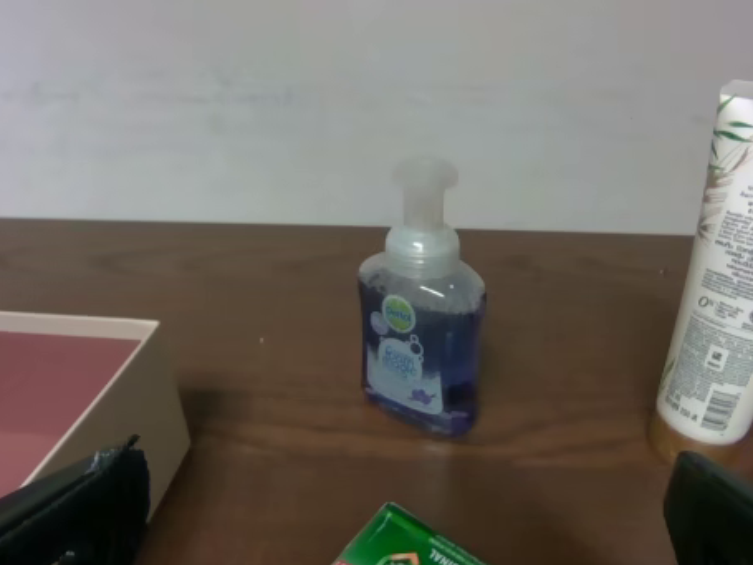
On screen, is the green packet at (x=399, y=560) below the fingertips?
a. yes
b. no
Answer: a
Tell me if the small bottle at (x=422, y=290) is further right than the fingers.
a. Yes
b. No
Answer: a
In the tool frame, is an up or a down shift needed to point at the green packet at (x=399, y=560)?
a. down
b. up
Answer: a
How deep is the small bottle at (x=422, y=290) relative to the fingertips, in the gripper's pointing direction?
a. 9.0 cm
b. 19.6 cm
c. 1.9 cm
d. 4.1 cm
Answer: b
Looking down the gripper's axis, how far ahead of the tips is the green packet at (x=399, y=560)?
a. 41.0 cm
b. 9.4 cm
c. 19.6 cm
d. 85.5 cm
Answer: b
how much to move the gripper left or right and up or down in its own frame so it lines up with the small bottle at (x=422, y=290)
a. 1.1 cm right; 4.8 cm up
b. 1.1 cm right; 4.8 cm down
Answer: b
